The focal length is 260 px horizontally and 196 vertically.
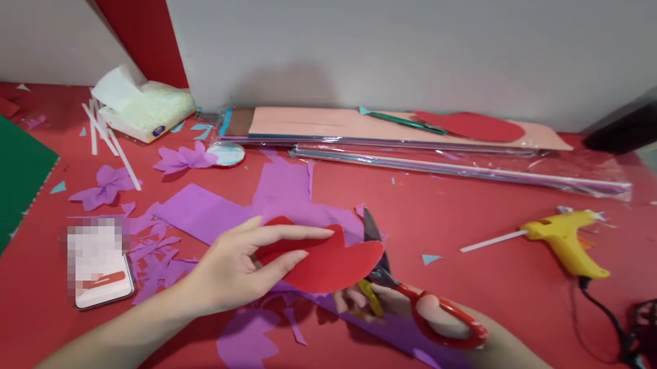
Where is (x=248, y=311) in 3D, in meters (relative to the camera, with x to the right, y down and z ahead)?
(-0.092, 0.202, 0.267)

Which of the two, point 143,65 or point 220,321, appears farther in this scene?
point 143,65

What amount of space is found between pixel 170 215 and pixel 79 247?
0.453 feet

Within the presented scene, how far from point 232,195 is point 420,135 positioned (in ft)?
1.057

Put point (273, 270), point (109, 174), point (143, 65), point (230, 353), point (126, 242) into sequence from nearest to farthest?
point (273, 270)
point (230, 353)
point (126, 242)
point (109, 174)
point (143, 65)

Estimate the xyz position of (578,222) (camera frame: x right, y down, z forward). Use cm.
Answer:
(33.9, 7.8, 44.6)

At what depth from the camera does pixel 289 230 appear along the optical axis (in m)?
0.172

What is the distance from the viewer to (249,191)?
39.4cm

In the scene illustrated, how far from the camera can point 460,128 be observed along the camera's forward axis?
504 mm

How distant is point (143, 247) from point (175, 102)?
33.9 cm

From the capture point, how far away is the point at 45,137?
395 millimetres

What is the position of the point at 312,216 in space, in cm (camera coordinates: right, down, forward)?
(-1.2, 3.1, 18.9)

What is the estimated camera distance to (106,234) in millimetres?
285

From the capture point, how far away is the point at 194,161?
41.0 cm

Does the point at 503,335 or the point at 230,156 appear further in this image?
the point at 230,156

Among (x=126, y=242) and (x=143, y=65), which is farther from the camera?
(x=143, y=65)

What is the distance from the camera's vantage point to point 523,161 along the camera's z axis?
50.7cm

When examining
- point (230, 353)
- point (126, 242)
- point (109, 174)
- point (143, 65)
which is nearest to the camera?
point (230, 353)

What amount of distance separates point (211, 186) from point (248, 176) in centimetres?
6.5

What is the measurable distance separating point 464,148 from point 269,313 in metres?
0.442

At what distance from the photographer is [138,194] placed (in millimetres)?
347

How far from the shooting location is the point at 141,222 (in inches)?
12.48

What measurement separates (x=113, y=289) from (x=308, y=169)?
362 millimetres
